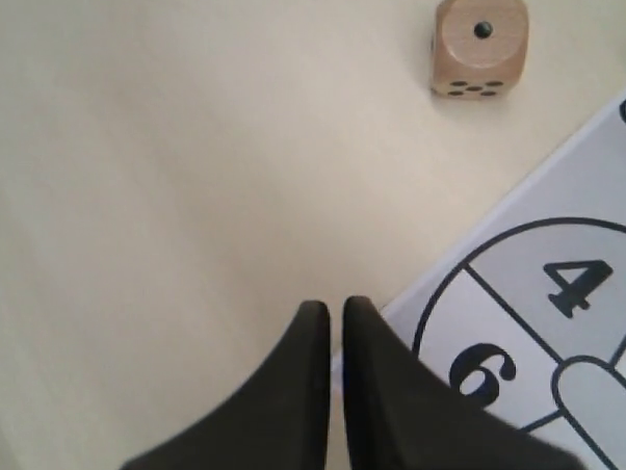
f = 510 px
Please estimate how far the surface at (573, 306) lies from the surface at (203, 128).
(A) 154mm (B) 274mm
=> (A)
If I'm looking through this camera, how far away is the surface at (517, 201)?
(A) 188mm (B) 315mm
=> (A)
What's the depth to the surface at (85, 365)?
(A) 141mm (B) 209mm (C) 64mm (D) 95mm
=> (B)
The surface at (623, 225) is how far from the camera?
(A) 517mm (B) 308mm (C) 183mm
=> (C)
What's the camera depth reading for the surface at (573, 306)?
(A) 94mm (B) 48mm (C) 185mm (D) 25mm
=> (C)
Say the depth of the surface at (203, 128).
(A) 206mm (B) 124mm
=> (A)
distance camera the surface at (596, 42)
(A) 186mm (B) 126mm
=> (A)
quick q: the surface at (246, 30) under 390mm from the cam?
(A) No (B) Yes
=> (B)
